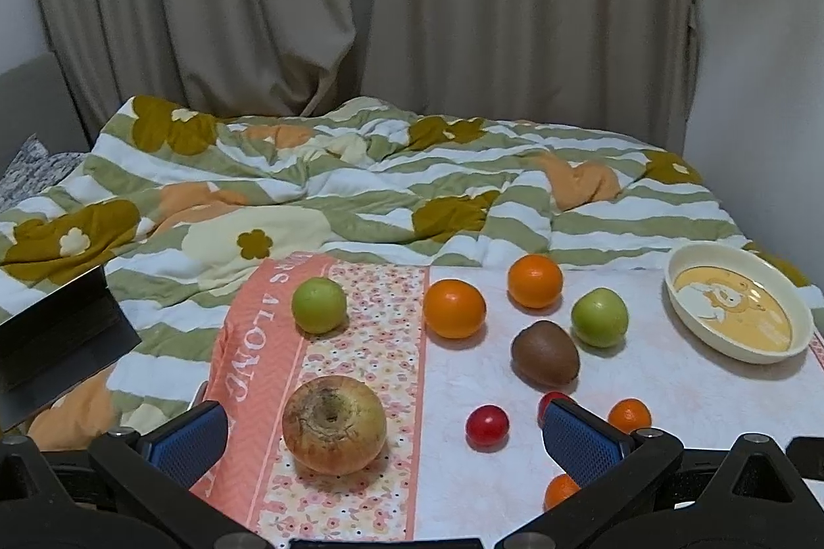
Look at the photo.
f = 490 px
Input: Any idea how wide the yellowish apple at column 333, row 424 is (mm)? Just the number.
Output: 71
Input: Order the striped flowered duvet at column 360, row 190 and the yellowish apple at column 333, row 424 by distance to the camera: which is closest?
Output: yellowish apple
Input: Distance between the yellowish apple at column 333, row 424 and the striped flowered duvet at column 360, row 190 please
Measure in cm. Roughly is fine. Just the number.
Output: 78
